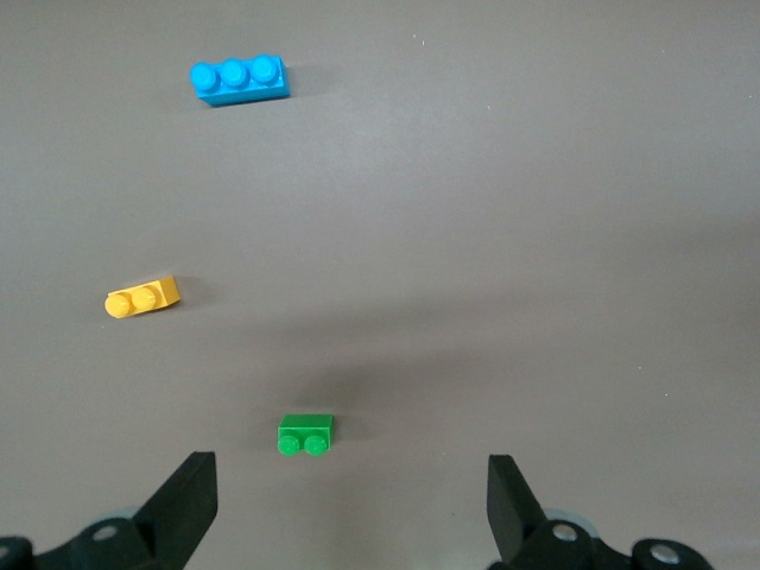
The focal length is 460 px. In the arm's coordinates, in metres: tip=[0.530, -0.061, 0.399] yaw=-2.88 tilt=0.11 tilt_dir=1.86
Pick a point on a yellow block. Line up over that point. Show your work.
Yellow block: pixel (146, 297)
Going straight down, the gripper lands at: (373, 273)
Gap right in the picture: about -0.255 m
Gap up in the picture: about -0.013 m
Picture right, in the arm's axes = (cos(yaw), sin(yaw)) = (cos(-2.88), sin(-2.88)) = (-0.966, -0.259)
Picture up, in the arm's axes = (-sin(yaw), cos(yaw)) = (0.259, -0.966)
Move = gap right * picture right + gap up * picture up = -0.255 * (-0.966, -0.259) + (-0.013) * (0.259, -0.966) = (0.243, 0.079) m
Target = tip + move = (0.530, -0.061) + (0.243, 0.079) = (0.773, 0.018) m
Distance to move = sqrt(0.243^2 + 0.079^2) = 0.256 m
Lined up already (within 0.02 m)? 0.256 >= 0.02, so no
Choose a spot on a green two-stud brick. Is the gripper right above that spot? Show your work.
Green two-stud brick: pixel (302, 432)
Going straight down, the gripper lands at: (373, 273)
Gap right in the picture: about -0.091 m
Gap up in the picture: about -0.185 m
Picture right, in the arm's axes = (cos(yaw), sin(yaw)) = (cos(-2.88), sin(-2.88)) = (-0.966, -0.259)
Picture up, in the arm's axes = (-sin(yaw), cos(yaw)) = (0.259, -0.966)
Move = gap right * picture right + gap up * picture up = -0.091 * (-0.966, -0.259) + (-0.185) * (0.259, -0.966) = (0.040, 0.202) m
Target = tip + move = (0.530, -0.061) + (0.040, 0.202) = (0.570, 0.141) m
Distance to move = sqrt(0.040^2 + 0.202^2) = 0.206 m
Lined up (within 0.02 m)? 0.206 >= 0.02, so no
